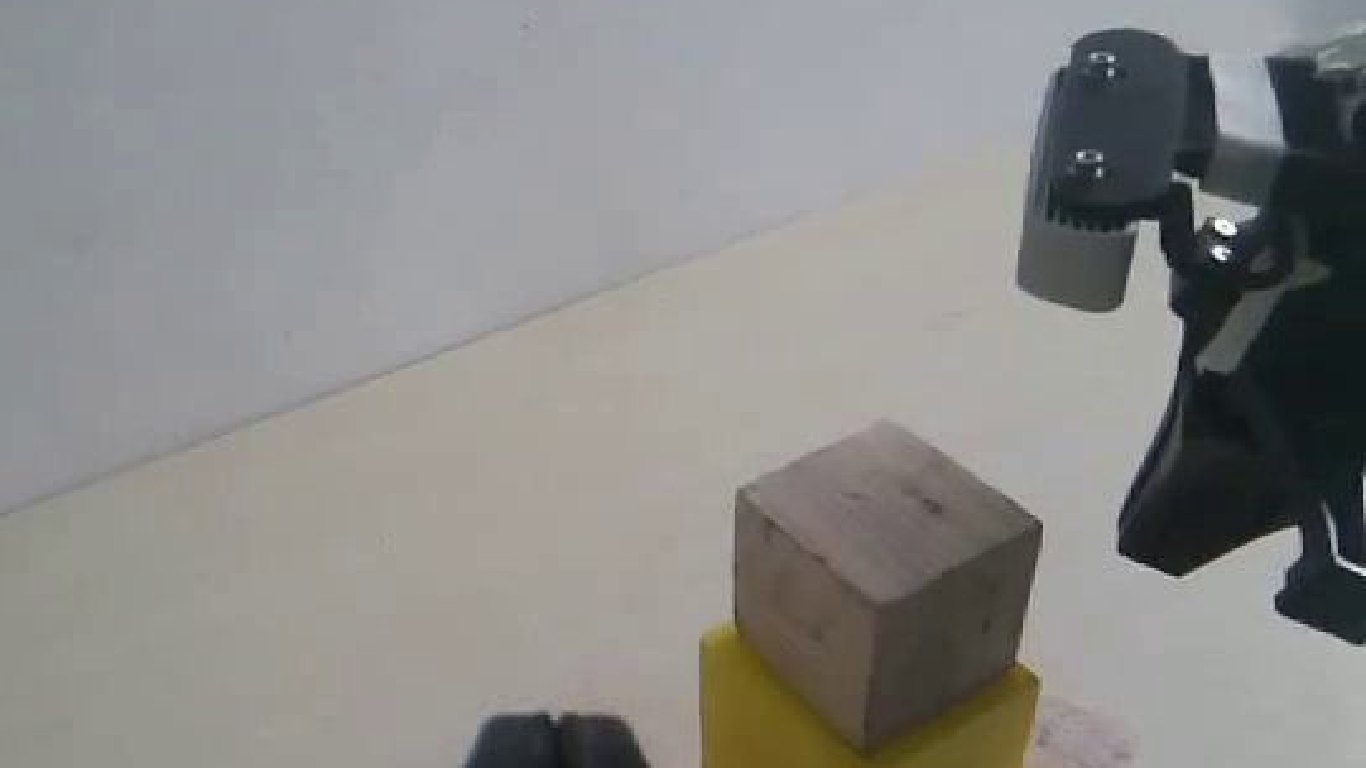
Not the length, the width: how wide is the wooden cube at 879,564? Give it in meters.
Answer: Around 0.073 m across.
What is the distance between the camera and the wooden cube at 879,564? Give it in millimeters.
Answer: 276 mm from the camera.
